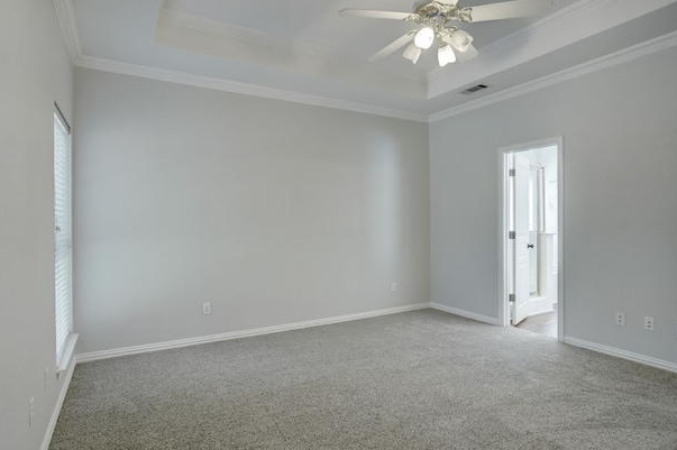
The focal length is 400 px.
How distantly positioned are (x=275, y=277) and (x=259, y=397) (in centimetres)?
175

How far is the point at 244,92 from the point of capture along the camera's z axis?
4.20m

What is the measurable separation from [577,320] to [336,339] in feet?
7.71

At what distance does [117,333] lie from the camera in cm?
358

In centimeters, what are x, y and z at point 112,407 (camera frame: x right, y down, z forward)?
(-150, 122, 262)

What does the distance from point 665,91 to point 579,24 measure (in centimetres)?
88

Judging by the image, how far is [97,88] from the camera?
138 inches

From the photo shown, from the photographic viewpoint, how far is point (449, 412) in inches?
101

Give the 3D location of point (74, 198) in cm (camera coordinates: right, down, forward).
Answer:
(-229, -23, 340)

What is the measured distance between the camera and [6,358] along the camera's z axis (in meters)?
1.52

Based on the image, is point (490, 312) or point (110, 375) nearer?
point (110, 375)

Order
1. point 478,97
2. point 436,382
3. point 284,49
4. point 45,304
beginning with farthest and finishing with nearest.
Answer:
1. point 478,97
2. point 284,49
3. point 436,382
4. point 45,304

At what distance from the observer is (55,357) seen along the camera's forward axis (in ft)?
7.91

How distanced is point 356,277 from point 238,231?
5.31 ft

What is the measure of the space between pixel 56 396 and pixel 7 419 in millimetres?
1132

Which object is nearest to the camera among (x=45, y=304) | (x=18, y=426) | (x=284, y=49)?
(x=18, y=426)

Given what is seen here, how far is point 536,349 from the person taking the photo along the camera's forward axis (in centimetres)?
380

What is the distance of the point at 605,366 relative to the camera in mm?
3341

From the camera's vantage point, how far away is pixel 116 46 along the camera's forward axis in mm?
3232

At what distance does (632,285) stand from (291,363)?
9.88 feet

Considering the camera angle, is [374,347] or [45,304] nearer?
[45,304]

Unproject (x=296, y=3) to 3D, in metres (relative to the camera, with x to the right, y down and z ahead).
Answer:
(-0.33, -1.75, 3.12)

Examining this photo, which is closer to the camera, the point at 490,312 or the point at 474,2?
the point at 474,2
